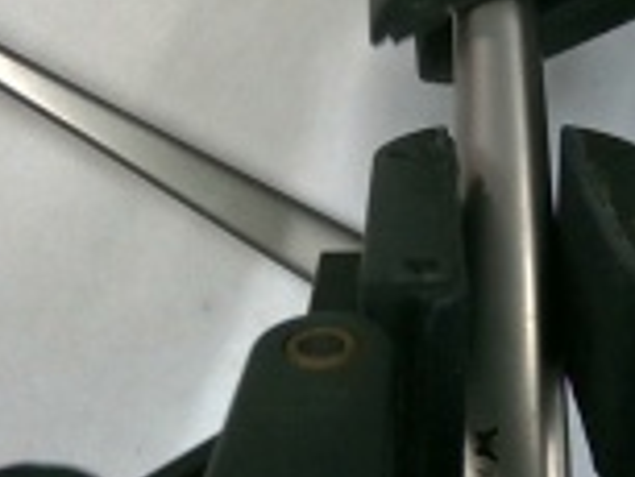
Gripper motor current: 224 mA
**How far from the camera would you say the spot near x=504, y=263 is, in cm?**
8.9 centimetres.

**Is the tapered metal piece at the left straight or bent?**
The part in view is straight.

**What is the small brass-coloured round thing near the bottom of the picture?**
A ring-shaped fitting

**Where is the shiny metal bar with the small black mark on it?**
It is between the dark gripper fingers.

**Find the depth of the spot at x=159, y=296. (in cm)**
15.8 centimetres.

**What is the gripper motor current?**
224 mA

